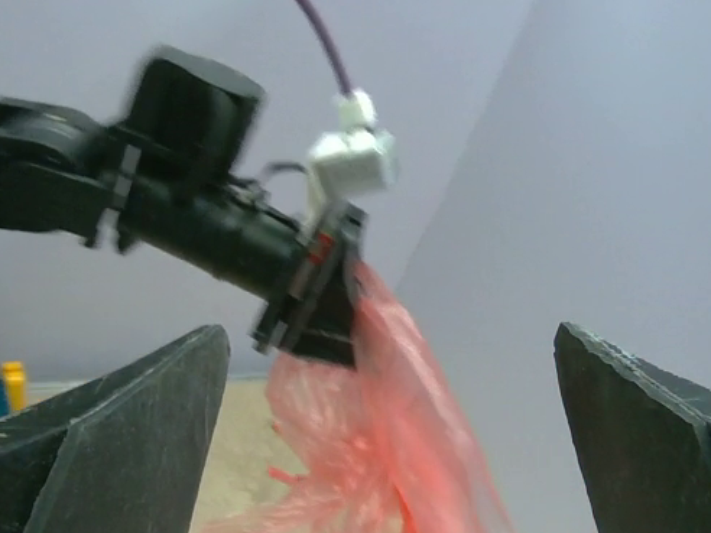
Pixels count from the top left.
Q: Depth to the spot at (307, 87), please. [inches] Roughly is fine. Return JSON.
A: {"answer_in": 31}
Q: Depth to the spot at (247, 93), please. [inches] Roughly is fine. Return JSON.
A: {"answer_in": 13}
Q: Depth to the spot at (109, 282), please. [inches] Roughly is fine. Return JSON.
A: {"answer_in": 32}
Q: Depth to the spot at (71, 491), please. [inches] Roughly is fine. Return JSON.
A: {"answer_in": 3}
Q: Depth to the spot at (419, 70), please. [inches] Roughly is fine. Return JSON.
A: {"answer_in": 33}
Q: Depth to the spot at (126, 64), please. [inches] Roughly is fine. Return JSON.
A: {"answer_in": 26}
Q: Distance from the spot at (307, 87) to the spot at (247, 93) in inches? Roughly is fine. Return JSON.
A: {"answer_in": 18}
